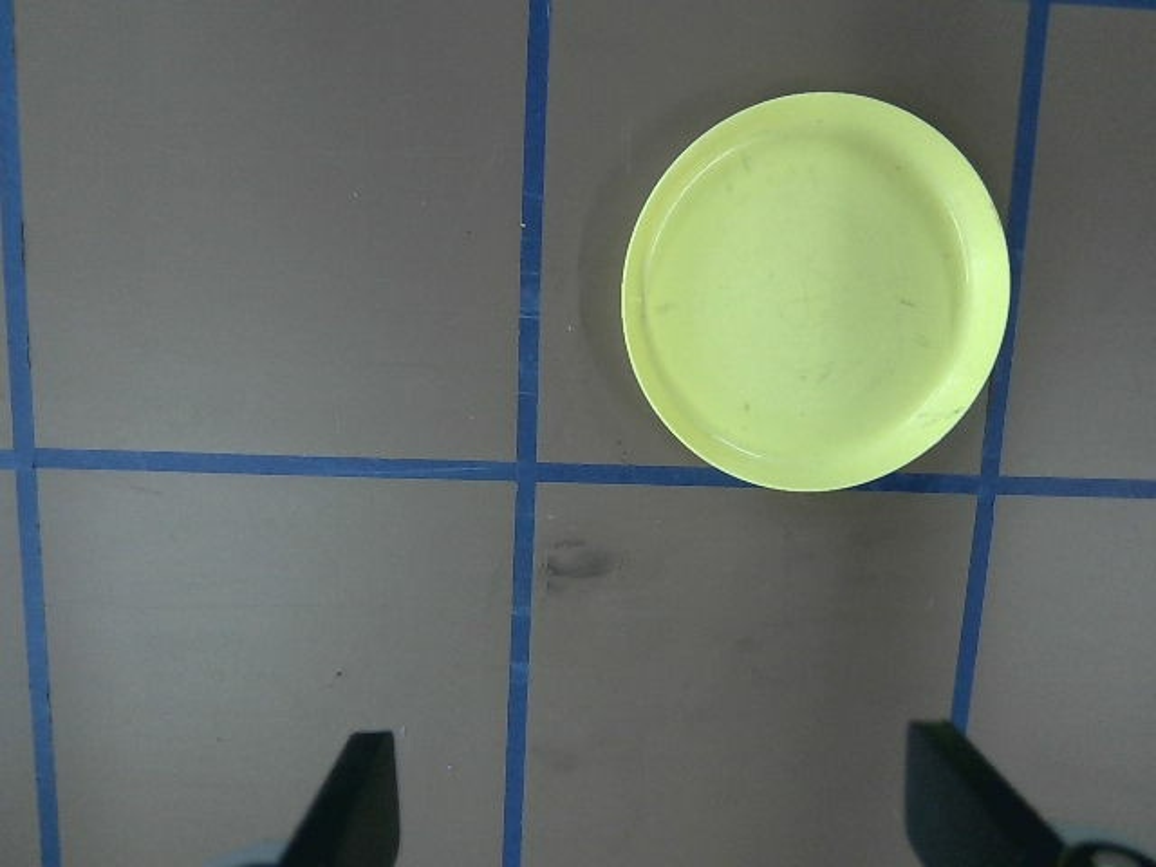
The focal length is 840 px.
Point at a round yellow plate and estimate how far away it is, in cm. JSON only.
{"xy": [817, 275], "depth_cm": 40.5}
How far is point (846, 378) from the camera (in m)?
0.413
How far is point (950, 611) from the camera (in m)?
0.440
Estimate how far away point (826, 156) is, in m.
0.394
